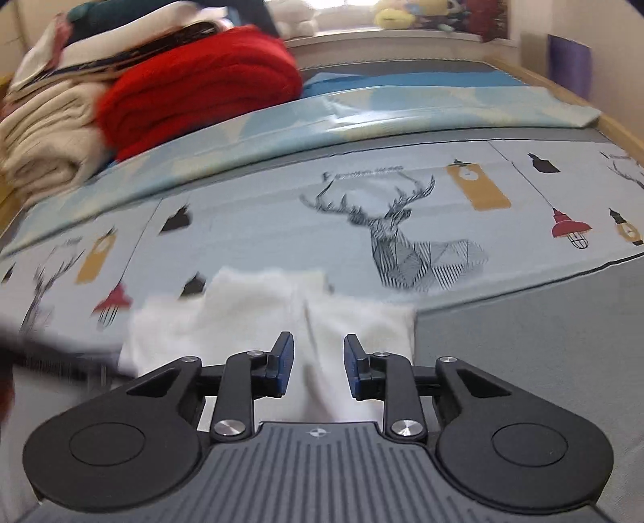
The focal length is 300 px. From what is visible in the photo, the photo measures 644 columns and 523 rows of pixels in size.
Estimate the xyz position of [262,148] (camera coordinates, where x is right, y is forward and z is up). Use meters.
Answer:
(-0.100, 0.518, 0.221)

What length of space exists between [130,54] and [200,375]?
93.8 centimetres

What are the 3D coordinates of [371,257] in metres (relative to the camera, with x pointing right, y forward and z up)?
(0.057, 0.309, 0.011)

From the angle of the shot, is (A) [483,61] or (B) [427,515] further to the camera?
(A) [483,61]

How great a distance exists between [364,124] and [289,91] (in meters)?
0.279

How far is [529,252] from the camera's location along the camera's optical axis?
27.3 centimetres

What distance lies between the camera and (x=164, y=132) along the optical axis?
67.6cm

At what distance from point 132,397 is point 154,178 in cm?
60.5

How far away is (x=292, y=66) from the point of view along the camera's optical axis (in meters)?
0.623

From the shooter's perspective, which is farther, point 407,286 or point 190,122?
point 190,122

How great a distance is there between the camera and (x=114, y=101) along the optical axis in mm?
559

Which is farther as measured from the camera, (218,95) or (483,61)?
(483,61)

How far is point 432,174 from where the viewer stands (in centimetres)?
39.7

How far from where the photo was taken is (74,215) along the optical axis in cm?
54.2

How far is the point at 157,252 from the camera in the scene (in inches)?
15.09

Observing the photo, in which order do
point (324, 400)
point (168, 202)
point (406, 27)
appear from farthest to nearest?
point (406, 27)
point (168, 202)
point (324, 400)

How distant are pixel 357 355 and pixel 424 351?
14.7 cm

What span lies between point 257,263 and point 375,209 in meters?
0.157

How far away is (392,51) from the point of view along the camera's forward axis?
3.114 feet

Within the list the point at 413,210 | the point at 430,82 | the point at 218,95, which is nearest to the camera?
the point at 413,210

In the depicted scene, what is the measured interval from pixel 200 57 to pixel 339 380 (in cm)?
72.0

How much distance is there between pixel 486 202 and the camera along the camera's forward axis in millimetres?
337

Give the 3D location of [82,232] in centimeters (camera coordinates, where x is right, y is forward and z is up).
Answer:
(-49.2, 48.6, 7.5)
